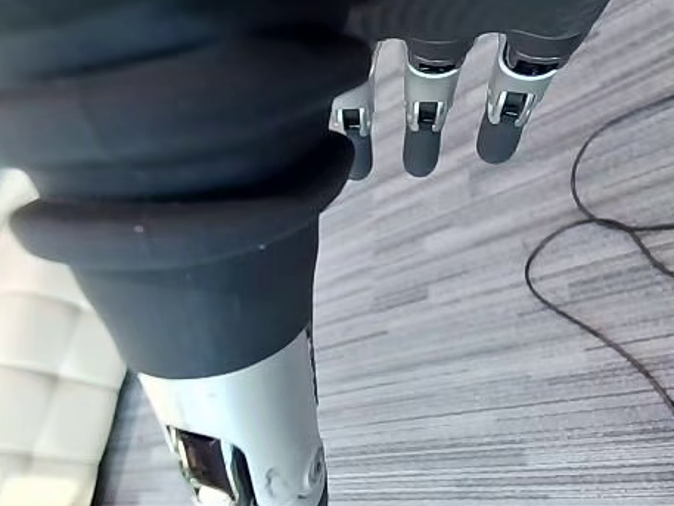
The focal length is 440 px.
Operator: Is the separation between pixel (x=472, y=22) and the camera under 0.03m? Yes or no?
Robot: no
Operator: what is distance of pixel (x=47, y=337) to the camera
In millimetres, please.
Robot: Close to 1199mm.
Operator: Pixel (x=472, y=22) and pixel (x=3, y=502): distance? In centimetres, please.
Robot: Just about 135.3cm.
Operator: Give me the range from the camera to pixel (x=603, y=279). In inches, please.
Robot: I'd say 23.0in.
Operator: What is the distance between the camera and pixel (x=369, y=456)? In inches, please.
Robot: The camera is 28.2in from pixel (x=369, y=456).
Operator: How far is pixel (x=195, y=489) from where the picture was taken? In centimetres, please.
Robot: Maybe 7.6cm.
